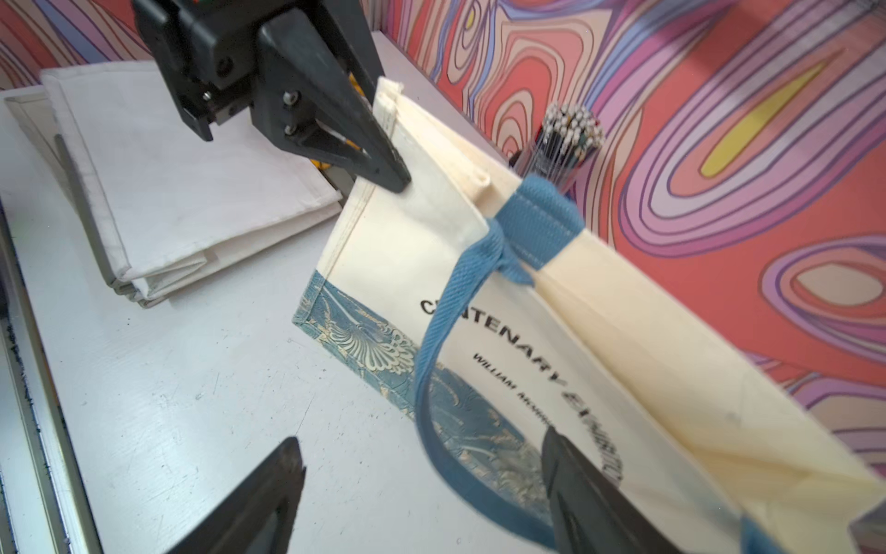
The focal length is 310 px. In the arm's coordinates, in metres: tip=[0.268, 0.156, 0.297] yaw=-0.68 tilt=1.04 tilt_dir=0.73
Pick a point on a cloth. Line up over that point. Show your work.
Cloth: at (189, 202)
Where the gripper would land: (361, 473)
Error right in the image ~ -0.240 m
Error up in the image ~ 0.261 m
Image right, in the arm's axes = (cos(yaw), sin(yaw)) = (cos(-0.68), sin(-0.68)) = (0.778, -0.629)
Image up, in the arm's axes = (-sin(yaw), cos(yaw)) = (0.629, 0.778)
Move = error right * image right + error up * image up = -0.240 * (0.778, -0.629) + 0.261 * (0.629, 0.778) = (-0.023, 0.354) m
New position = tip + move = (0.268, 0.156) + (-0.023, 0.354) = (0.245, 0.510) m
Length of the move = sqrt((-0.023)**2 + 0.354**2) = 0.355 m
Lined up before the move (within 0.02 m)? 0.355 >= 0.02, so no
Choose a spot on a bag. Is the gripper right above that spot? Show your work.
Bag: at (586, 354)
Where the gripper would land: (361, 473)
Error right in the image ~ 0.089 m
Error up in the image ~ 0.045 m
Image right, in the arm's axes = (cos(yaw), sin(yaw)) = (cos(-0.68), sin(-0.68)) = (0.778, -0.629)
Image up, in the arm's axes = (-sin(yaw), cos(yaw)) = (0.629, 0.778)
Move = error right * image right + error up * image up = 0.089 * (0.778, -0.629) + 0.045 * (0.629, 0.778) = (0.098, -0.021) m
New position = tip + move = (0.268, 0.156) + (0.098, -0.021) = (0.366, 0.135) m
Length of the move = sqrt(0.098**2 + (-0.021)**2) = 0.100 m
Lined up (within 0.02 m)? 0.100 >= 0.02, so no
